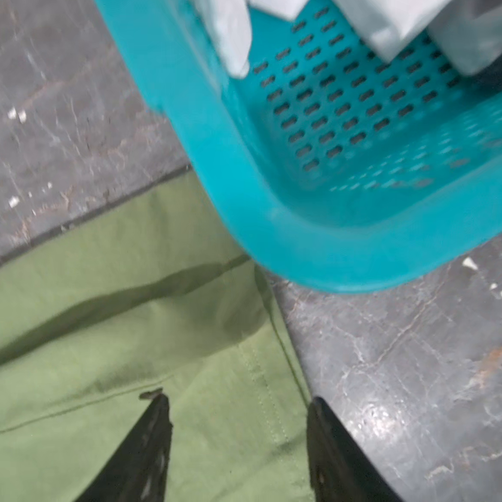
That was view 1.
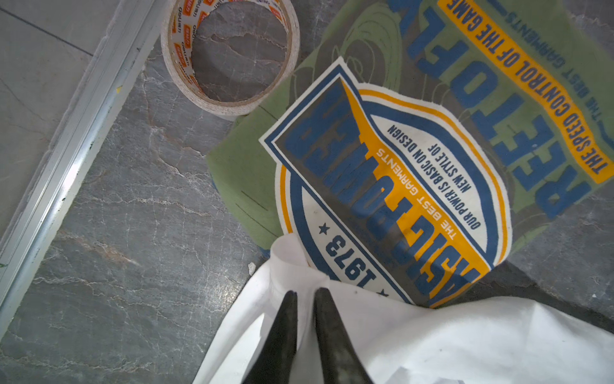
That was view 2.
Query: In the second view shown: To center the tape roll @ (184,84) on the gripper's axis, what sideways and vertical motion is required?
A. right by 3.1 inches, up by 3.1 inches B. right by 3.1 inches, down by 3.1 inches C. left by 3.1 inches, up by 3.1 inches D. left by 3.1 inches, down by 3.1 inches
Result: C
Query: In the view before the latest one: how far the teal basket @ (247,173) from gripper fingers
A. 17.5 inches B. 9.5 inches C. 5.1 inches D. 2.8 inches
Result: D
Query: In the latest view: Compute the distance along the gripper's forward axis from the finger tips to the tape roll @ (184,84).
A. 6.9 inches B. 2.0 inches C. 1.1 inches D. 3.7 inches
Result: D
